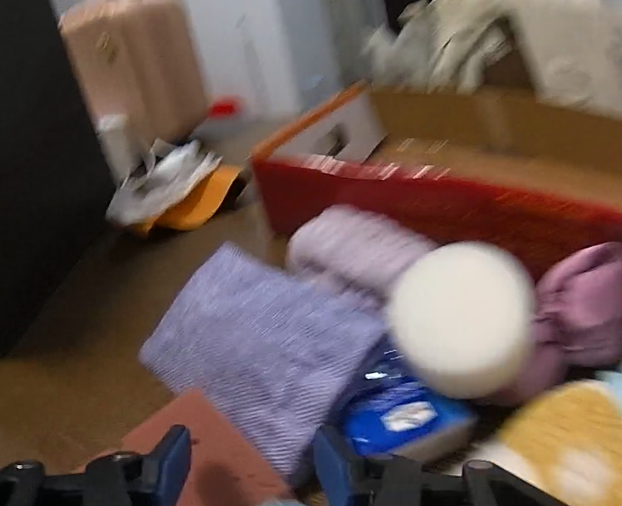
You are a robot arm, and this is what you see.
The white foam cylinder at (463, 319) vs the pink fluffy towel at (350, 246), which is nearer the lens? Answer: The white foam cylinder.
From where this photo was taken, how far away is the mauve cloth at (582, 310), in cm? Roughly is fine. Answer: 18 centimetres.
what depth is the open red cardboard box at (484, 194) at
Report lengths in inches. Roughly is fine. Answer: 10 inches.
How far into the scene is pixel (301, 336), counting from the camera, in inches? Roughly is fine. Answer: 8 inches.
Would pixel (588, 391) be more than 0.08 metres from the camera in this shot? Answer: Yes.
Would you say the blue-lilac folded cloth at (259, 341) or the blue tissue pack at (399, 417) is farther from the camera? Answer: The blue-lilac folded cloth.
